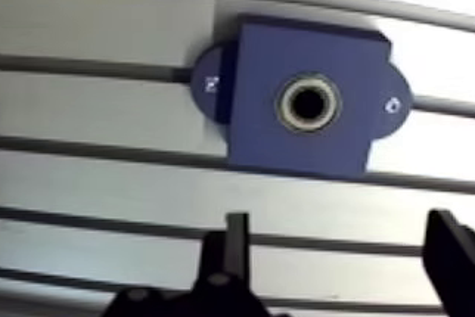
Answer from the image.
**Question:** How broad is the blue housing?
**Answer:** That'd be about 7.8 cm.

**Question:** Check the length of the blue housing.
**Answer:** Probably 12.0 cm.

